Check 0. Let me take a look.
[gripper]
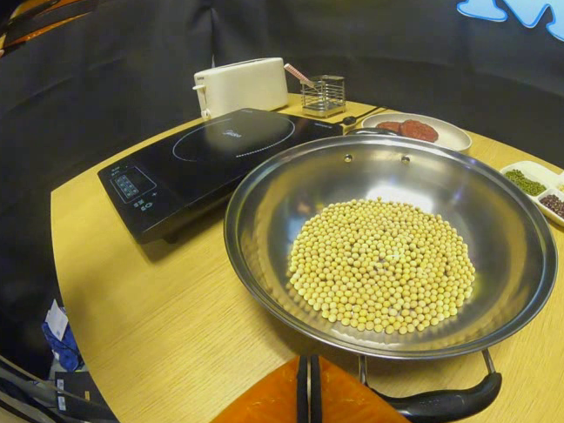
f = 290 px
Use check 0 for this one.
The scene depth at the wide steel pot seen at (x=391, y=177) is 30 centimeters.
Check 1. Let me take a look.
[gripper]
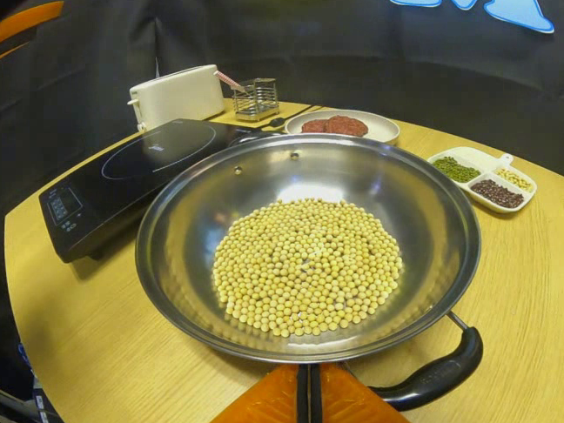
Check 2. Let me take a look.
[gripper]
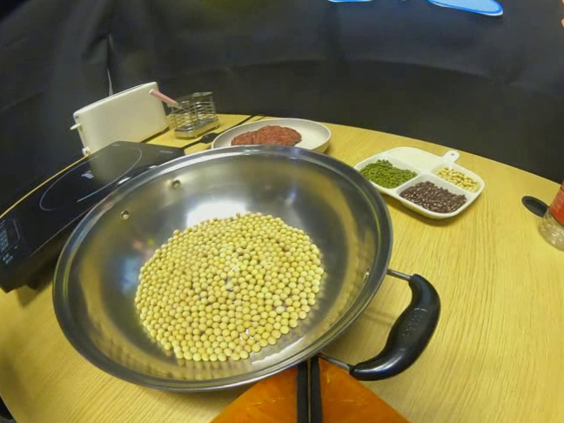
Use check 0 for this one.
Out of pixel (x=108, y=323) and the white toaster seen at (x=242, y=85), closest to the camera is pixel (x=108, y=323).
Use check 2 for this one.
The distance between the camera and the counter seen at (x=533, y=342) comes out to 14 centimeters.
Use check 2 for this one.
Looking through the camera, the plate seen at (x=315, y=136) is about 53 centimeters away.
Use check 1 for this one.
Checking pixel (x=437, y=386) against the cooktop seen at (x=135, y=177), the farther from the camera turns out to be the cooktop seen at (x=135, y=177).
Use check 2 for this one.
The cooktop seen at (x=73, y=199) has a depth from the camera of 32 centimeters.
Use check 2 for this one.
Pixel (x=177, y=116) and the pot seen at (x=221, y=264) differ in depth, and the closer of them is the pot seen at (x=221, y=264).
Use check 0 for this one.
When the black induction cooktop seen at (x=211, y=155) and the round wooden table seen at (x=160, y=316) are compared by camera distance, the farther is the black induction cooktop.
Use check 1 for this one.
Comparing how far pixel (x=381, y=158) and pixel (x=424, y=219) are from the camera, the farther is pixel (x=381, y=158).
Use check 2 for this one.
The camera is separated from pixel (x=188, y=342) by 18 centimeters.
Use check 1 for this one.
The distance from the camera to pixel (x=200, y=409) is 15 centimeters.
